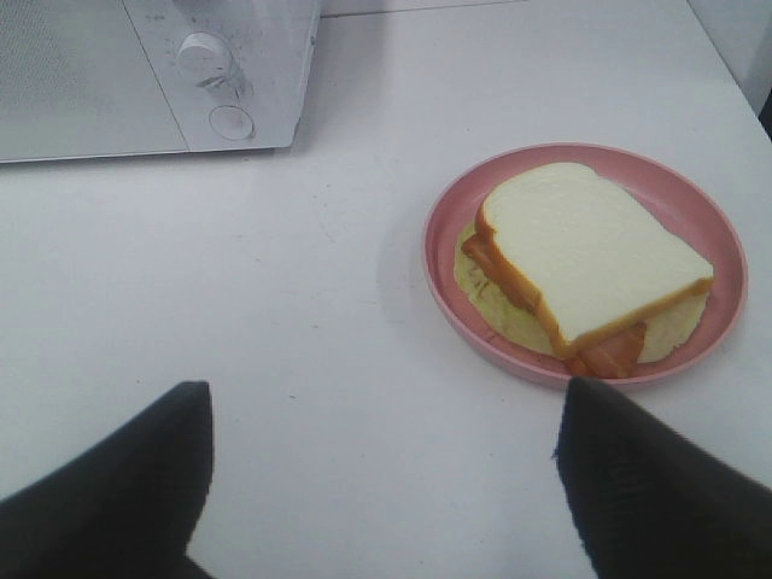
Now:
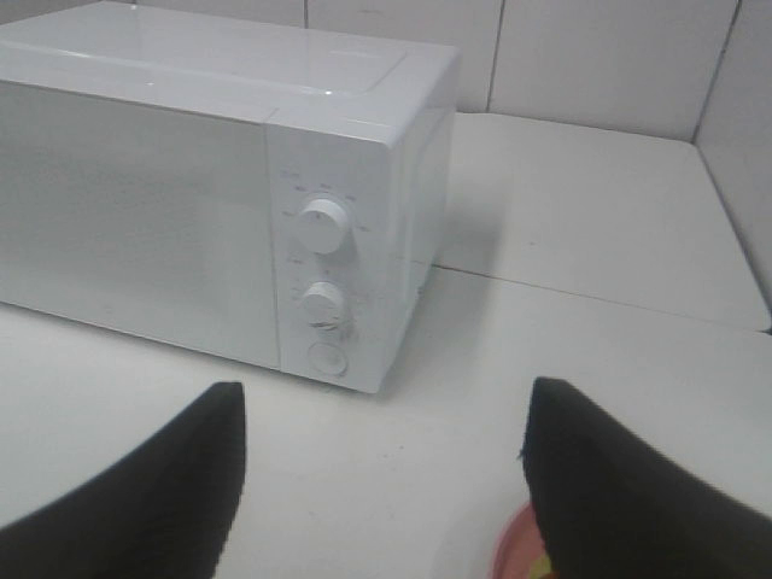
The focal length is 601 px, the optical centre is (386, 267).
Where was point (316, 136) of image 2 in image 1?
out of view
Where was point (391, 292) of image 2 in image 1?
[271, 28]
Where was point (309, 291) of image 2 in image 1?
[182, 47]
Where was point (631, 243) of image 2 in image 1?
out of view
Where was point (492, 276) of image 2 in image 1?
[386, 11]
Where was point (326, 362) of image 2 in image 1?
[231, 127]
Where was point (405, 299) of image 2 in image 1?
[295, 45]
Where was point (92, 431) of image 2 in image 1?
[22, 254]
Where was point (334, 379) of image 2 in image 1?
[246, 143]
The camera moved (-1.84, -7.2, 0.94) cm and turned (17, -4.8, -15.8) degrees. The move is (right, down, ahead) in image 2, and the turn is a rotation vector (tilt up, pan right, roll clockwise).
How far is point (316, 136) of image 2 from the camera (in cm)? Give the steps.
In image 1: out of view, so can't triangulate
Estimated depth ≈ 41.5 cm
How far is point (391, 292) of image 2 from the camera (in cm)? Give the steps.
In image 1: (271, 28)
Lens distortion: small
Corrected for the turn = (271, 28) rotated by (-17, 4.8, 15.8) degrees = (369, 204)
Parallax in y = 204 − 292 = -88 px
Pixels from centre = 204 − 267 = -63 px
Depth = (focal length × move down − pixels from centre × move ahead) ÷ parallax = (601 × (-7.2) − (-63) × 0.94) ÷ (-88) = (-4327.2 − (-59.22)) ÷ (-88) = -4267.98 ÷ (-88) = 48.5 cm
